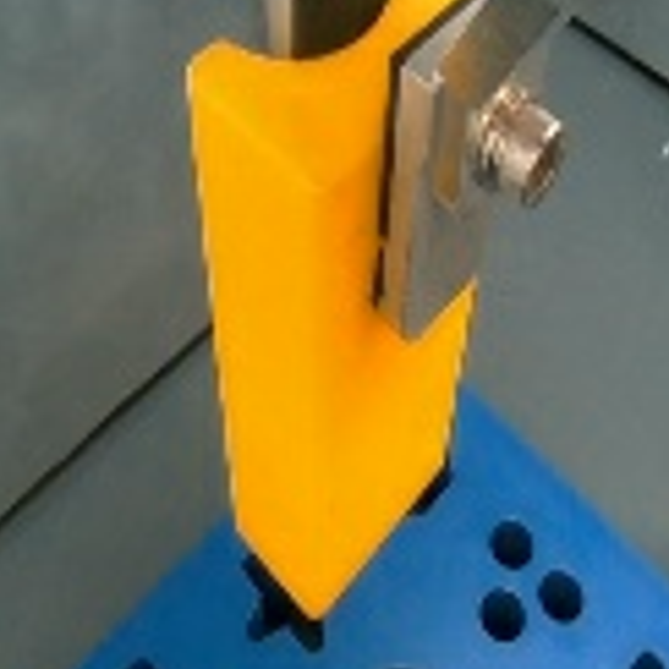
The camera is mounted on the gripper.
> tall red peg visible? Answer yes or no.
no
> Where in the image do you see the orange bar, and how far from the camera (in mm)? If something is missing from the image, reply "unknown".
(320, 304), 137 mm
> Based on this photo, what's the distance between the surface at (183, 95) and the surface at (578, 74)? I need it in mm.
That's roughly 290 mm.
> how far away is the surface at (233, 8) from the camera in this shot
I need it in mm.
I'd estimate 502 mm.
